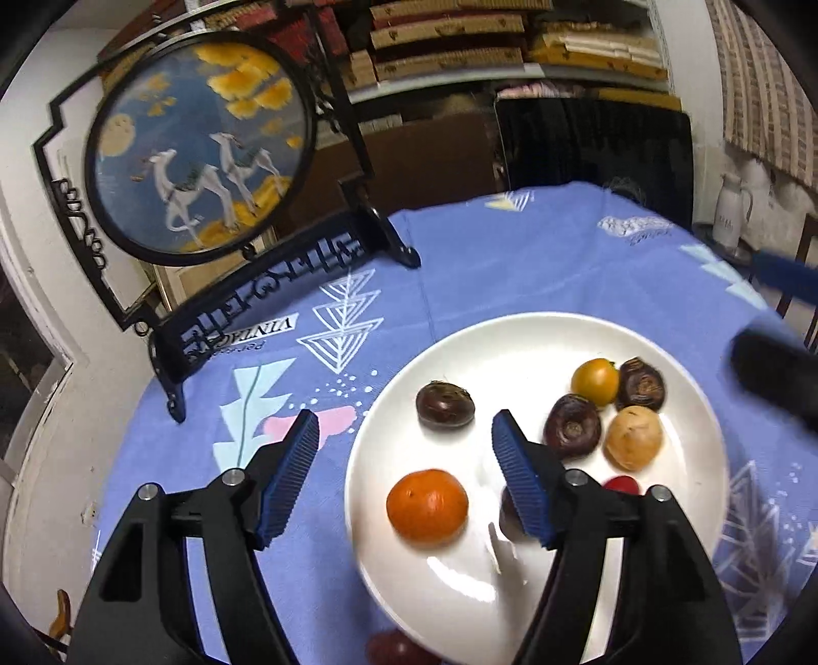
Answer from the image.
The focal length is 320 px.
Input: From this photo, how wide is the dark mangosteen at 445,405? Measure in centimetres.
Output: Just about 4.1 cm.
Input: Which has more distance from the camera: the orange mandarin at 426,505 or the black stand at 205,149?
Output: The black stand is the farther one.
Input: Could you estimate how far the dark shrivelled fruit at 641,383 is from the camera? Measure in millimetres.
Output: Maybe 175 mm.
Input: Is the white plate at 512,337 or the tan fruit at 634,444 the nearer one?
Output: The closer one is the tan fruit.
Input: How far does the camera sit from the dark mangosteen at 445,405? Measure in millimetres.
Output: Roughly 208 mm from the viewpoint.
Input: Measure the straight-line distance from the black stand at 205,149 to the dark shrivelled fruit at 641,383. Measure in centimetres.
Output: Around 48.0 cm.
